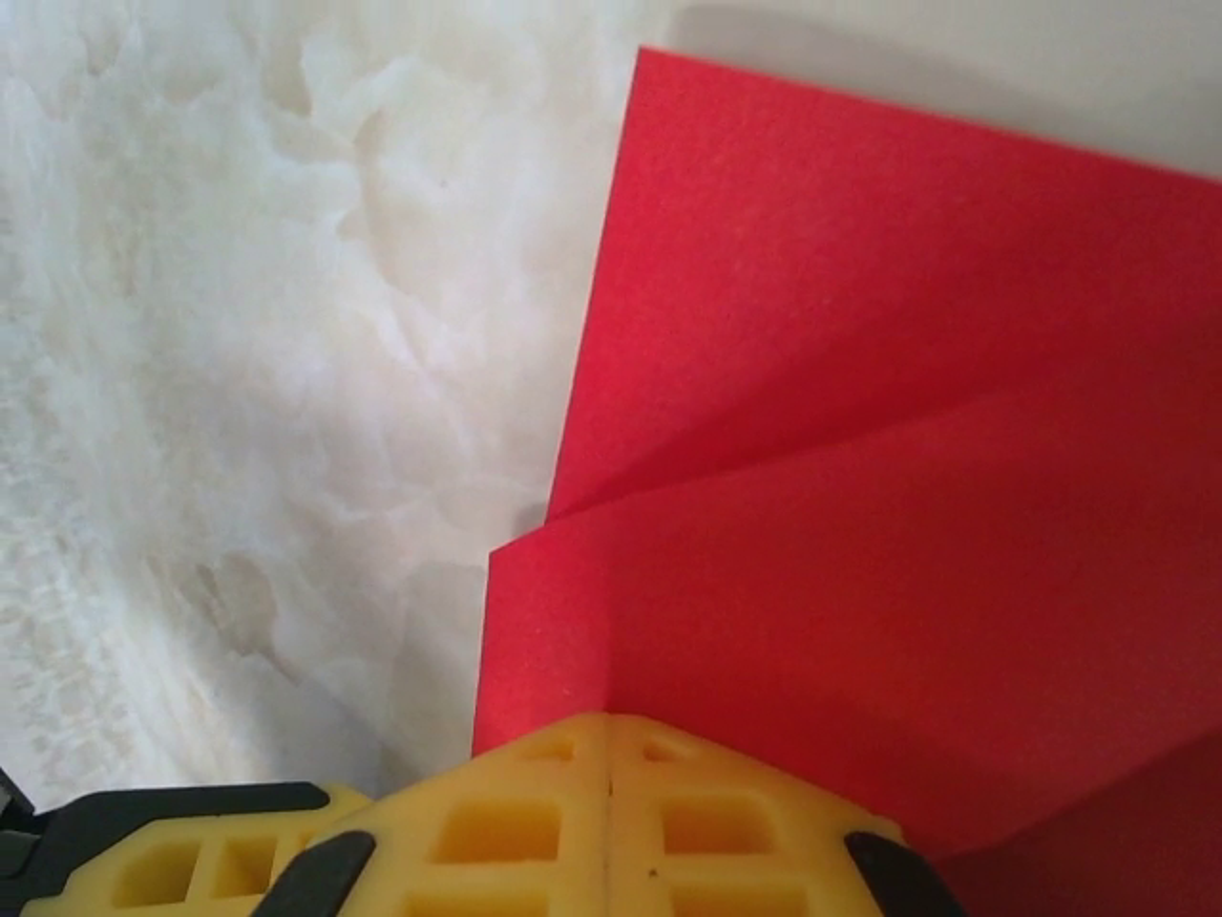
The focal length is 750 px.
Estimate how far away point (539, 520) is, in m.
0.093
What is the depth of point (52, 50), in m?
0.162
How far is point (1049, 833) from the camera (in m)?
0.060
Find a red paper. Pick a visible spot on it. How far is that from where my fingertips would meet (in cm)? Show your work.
Where the fingertips would meet: pixel (617, 750), depth ≈ 9.3 cm
Red paper: pixel (884, 530), depth ≈ 6.2 cm
Ahead = object depth - fingertip depth = 6.2 - 9.3 = -3.1 cm
Right of the fingertips ≈ 2.2 cm
Down from the fingertips ≈ -3.0 cm
Total distance = sqrt(ahead^2 + right^2 + down^2) = sqrt((-3.1)^2 + 2.2^2 + (-3.0)^2) = 4.8 cm
